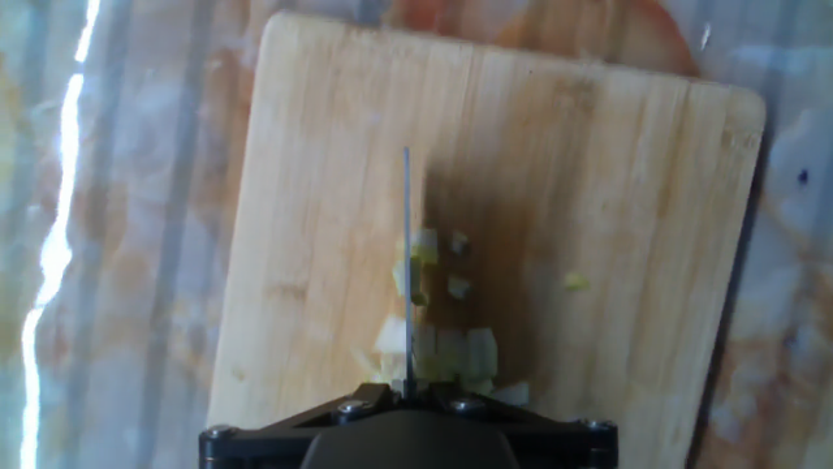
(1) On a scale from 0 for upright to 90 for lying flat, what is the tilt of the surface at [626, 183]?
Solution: About 90°
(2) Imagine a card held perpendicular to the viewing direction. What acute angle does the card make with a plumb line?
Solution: About 83°
